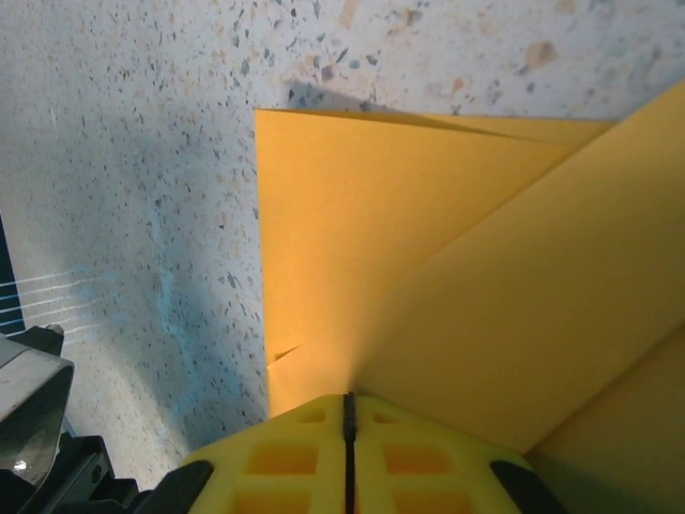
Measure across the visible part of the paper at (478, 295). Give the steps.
Physical size: about 5.1 cm
Edges: (470, 119), (486, 438)
Apparent size = sqrt((486 - 470)^2 + (438 - 119)^2) = 319 px
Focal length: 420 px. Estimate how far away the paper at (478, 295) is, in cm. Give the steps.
Distance = focal length * physical size / apparent size = 420 * 5.1 / 319 = 6.7 cm
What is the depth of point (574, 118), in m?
0.053
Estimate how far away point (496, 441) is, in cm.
6.7
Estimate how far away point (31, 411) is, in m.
0.092
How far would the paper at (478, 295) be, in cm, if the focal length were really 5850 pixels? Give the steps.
Distance = focal length * physical size / apparent size = 5850 * 5.1 / 319 = 93.5 cm
